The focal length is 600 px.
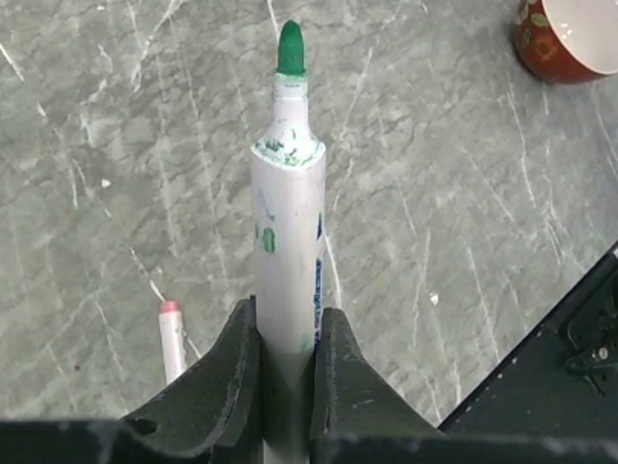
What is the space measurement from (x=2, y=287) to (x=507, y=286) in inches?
14.30

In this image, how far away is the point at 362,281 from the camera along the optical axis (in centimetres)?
42.1

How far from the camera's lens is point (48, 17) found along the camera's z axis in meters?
0.375

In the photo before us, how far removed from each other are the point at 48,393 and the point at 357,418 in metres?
0.282

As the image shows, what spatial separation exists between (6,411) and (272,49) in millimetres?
294

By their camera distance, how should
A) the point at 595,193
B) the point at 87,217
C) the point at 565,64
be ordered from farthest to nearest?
the point at 595,193, the point at 565,64, the point at 87,217

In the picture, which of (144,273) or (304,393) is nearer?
(304,393)

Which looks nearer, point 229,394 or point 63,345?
point 229,394

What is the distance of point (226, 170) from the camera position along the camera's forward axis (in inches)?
15.69

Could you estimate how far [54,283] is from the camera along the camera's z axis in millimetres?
332

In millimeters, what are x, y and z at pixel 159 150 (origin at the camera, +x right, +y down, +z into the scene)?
(-94, -52, 382)

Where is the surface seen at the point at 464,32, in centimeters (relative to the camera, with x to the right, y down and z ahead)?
(14.2, -18.2, 54.5)

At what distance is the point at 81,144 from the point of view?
36.1 centimetres

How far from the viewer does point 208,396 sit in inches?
3.55

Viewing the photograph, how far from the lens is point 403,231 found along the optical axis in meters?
0.450

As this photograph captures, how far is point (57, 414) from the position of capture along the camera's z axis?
1.031 feet

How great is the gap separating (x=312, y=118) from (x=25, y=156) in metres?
0.195

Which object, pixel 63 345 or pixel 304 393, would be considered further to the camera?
pixel 63 345

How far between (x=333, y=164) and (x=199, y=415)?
0.366m

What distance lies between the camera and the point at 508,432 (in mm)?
438

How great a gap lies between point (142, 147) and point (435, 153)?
0.234m

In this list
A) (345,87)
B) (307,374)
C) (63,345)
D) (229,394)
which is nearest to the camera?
(229,394)

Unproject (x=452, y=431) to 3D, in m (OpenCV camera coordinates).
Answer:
(0.102, 0.141, 0.417)
